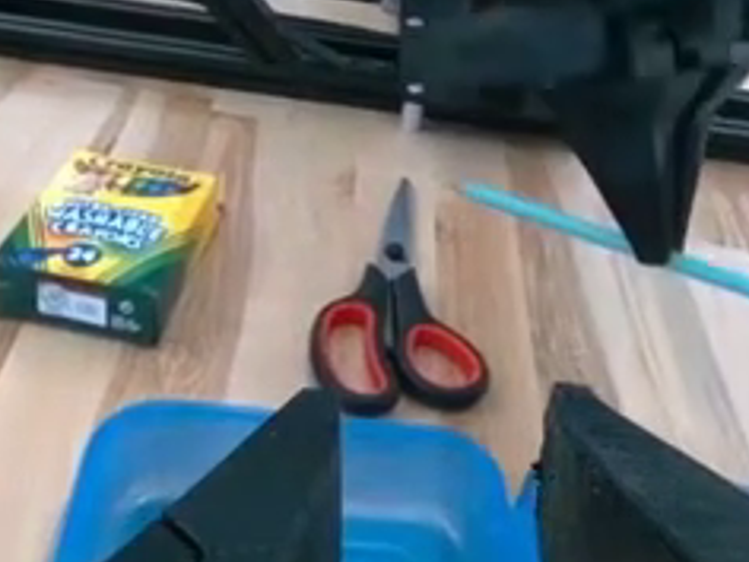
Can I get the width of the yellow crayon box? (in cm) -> 7.6
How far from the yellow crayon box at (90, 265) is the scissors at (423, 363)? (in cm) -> 14.8
